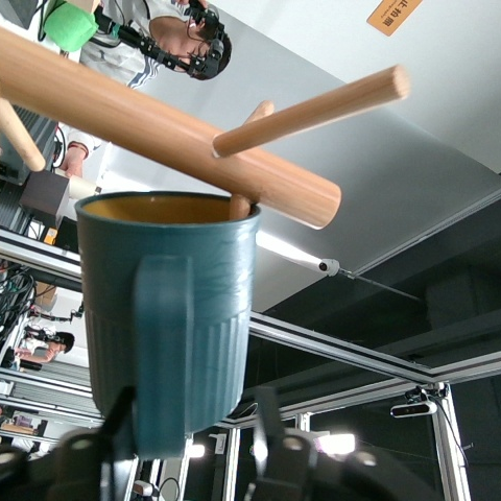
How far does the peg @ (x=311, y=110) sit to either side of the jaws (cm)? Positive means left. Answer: -3.9
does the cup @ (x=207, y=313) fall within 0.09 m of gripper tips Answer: yes
